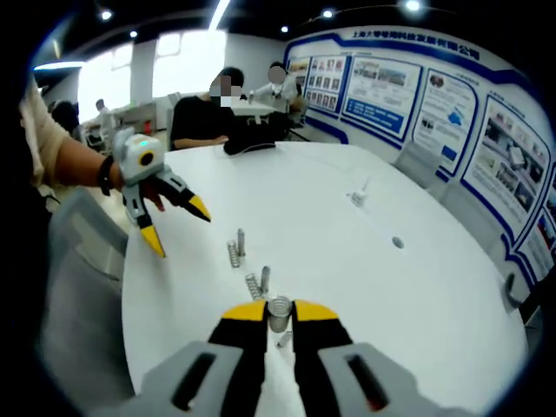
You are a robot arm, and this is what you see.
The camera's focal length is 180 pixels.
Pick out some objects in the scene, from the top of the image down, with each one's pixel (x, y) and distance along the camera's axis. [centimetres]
- wall poster: [298, 68]; 307.0 cm
- wall poster: [326, 74]; 246.5 cm
- wall poster: [381, 92]; 171.0 cm
- gray chair: [415, 162]; 142.3 cm
- metal pin: [241, 234]; 27.9 cm
- metal pin: [266, 271]; 22.9 cm
- metal pin: [280, 307]; 11.4 cm
- metal pin: [287, 337]; 18.4 cm

